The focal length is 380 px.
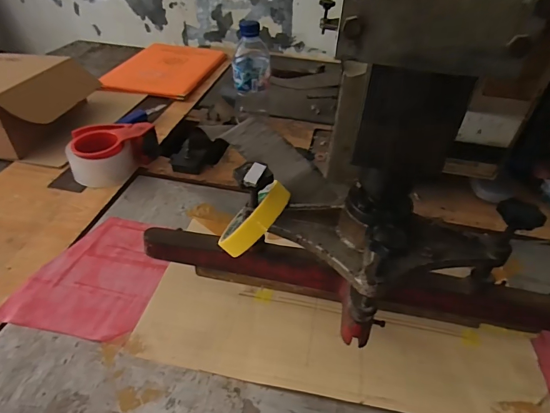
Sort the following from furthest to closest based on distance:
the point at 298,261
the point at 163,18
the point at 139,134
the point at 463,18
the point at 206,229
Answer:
1. the point at 163,18
2. the point at 139,134
3. the point at 206,229
4. the point at 298,261
5. the point at 463,18

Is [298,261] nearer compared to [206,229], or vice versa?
[298,261]

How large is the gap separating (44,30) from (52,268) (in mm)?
1899

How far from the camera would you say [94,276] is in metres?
0.49

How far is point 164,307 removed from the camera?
0.46 meters

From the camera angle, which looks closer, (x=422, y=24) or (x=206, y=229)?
(x=422, y=24)

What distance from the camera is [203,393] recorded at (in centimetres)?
38.1

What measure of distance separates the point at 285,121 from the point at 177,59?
0.45m

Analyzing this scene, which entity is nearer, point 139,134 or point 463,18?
point 463,18

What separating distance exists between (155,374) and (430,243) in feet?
1.01

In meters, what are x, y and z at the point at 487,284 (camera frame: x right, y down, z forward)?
(0.215, 0.079, 0.382)

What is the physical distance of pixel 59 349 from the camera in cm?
40.8

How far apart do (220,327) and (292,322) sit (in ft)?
0.28

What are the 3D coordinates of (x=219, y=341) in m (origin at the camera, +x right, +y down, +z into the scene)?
(-0.063, 0.153, 0.425)

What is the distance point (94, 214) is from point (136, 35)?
1513 millimetres

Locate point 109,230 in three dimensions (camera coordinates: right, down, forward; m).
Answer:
(-0.242, 0.035, 0.551)

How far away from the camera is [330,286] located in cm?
42.0

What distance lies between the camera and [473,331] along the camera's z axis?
449 millimetres

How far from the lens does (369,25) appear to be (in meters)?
0.23

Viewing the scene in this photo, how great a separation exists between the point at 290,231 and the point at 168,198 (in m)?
0.32

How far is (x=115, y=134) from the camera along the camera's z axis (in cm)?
65.0

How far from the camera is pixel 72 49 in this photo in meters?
1.26

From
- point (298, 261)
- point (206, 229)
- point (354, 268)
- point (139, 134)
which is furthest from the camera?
point (139, 134)
